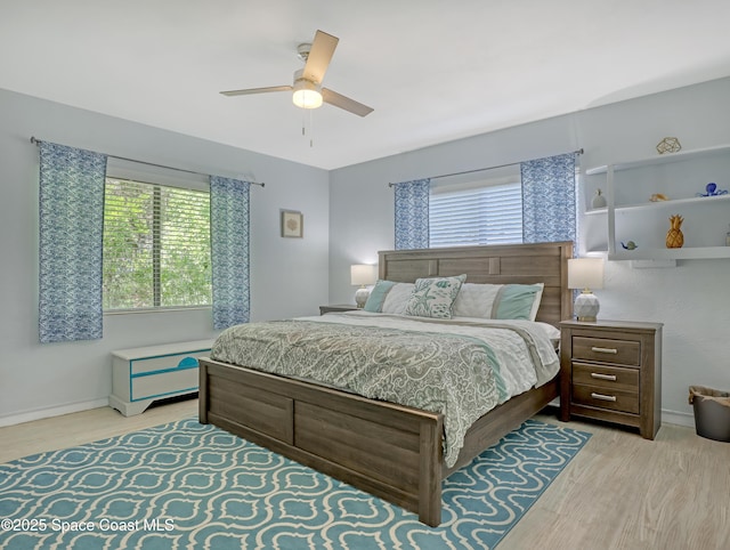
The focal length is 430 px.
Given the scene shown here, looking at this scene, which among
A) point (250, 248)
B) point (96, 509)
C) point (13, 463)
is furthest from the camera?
point (250, 248)

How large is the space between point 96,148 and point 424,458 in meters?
3.78

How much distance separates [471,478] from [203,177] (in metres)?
3.84

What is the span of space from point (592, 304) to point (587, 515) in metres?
1.79

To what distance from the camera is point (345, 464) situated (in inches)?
93.7

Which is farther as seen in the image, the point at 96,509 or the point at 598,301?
the point at 598,301

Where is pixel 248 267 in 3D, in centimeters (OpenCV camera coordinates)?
(-133, -8, 490)

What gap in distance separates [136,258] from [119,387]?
119 centimetres

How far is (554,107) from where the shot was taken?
147 inches

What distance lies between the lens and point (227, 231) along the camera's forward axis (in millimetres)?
4676

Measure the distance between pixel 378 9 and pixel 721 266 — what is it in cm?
303

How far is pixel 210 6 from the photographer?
2.29m

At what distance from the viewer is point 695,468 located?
2.55 meters

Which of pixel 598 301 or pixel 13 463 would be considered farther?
pixel 598 301

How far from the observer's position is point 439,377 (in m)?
2.06

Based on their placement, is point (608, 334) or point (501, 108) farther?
point (501, 108)

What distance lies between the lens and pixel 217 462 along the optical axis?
2625 millimetres

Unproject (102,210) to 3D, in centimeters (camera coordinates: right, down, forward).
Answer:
(-232, -57, 379)

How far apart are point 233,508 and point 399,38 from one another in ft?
9.05

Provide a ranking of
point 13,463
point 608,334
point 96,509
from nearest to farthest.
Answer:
1. point 96,509
2. point 13,463
3. point 608,334

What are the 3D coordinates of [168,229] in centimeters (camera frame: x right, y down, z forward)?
(-198, -45, 432)

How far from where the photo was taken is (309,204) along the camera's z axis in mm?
5695

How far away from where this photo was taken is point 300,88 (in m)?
2.56
